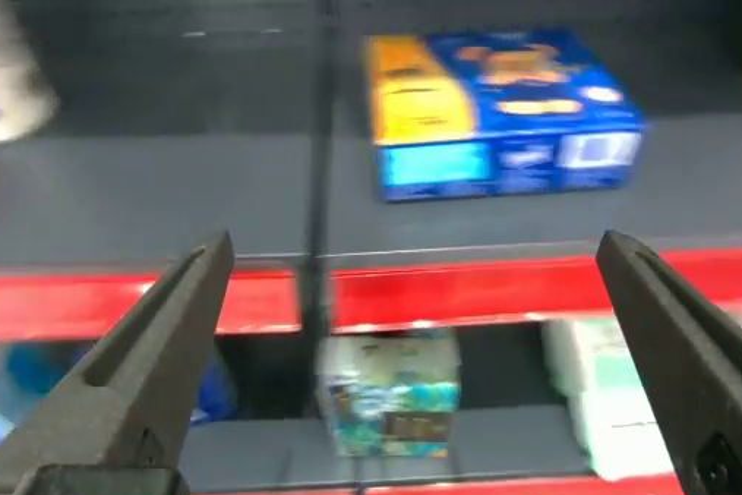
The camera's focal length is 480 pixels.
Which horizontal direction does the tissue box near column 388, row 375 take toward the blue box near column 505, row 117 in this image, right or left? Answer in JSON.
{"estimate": "right"}

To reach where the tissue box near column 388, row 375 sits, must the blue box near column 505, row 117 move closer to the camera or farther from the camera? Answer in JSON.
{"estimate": "farther"}

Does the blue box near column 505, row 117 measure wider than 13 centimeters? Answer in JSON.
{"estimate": true}

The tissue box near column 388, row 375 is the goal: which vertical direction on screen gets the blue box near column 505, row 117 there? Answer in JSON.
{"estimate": "down"}

